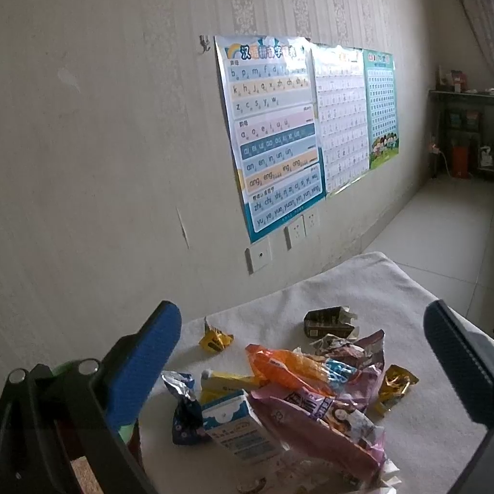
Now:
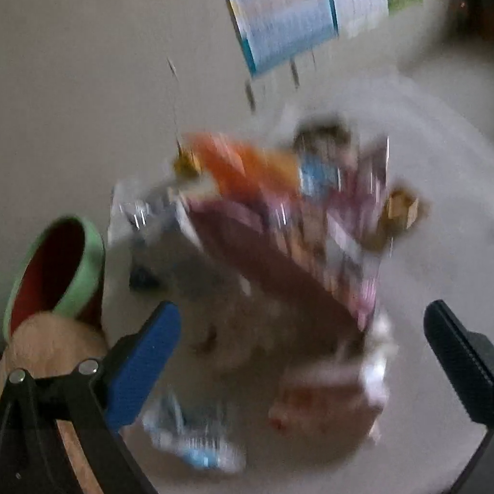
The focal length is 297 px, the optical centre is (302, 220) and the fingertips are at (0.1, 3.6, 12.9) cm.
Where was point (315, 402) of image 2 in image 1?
out of view
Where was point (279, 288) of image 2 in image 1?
[319, 450]
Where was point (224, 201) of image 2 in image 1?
[274, 393]
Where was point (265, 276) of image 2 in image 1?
[309, 443]
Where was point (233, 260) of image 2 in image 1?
[284, 433]
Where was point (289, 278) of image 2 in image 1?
[331, 444]
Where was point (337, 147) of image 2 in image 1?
[344, 336]
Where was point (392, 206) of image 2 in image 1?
[389, 376]
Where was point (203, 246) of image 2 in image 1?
[262, 424]
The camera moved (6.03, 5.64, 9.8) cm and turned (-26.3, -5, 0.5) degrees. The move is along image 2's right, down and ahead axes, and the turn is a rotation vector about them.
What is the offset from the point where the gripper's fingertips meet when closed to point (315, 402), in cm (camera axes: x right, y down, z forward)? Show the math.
Same point in image 1: out of view, so can't triangulate
Estimated depth ≈ 17.3 cm
Right of the camera ≈ 0.9 cm
Down from the camera ≈ 12.3 cm
Offset = (right, down, depth) - fingertips = (0.9, 12.3, 17.3) - (0.1, 3.6, 12.9) = (0.8, 8.7, 4.4) cm
Would closing now pinch that exact spot? no
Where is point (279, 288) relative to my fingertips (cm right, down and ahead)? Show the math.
Same point in image 1: (319, 450)
Lens distortion: too large to triangulate
Estimated depth ≈ 19.4 cm
Right of the camera = (x - centre x) · depth / focal length = (279 - 302) · 19.4 / 297 = -1.5 cm
Down from the camera = (y - centre y) · depth / focal length = (288 - 220) · 19.4 / 297 = 4.4 cm
Offset = (right, down, depth) - fingertips = (-1.5, 4.4, 19.4) - (0.1, 3.6, 12.9) = (-1.6, 0.8, 6.5) cm
Would closing now pinch that exact spot? no
